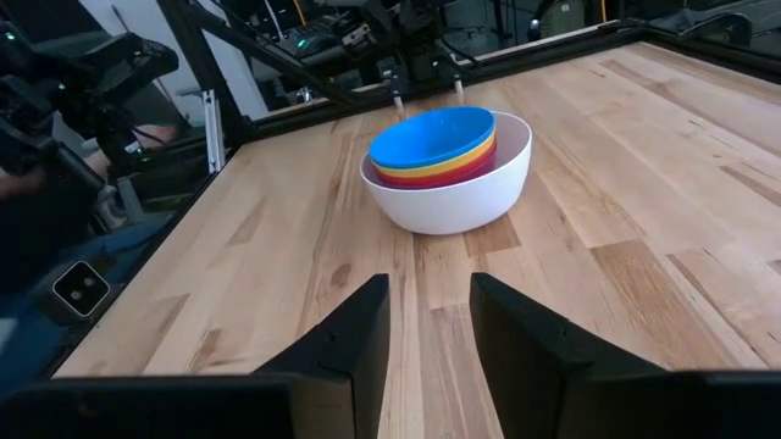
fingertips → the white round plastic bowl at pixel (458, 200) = 8.4 in
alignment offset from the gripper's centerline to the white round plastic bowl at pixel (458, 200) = right 1.5 in, down 1.6 in
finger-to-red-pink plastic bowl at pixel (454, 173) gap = 9.2 in
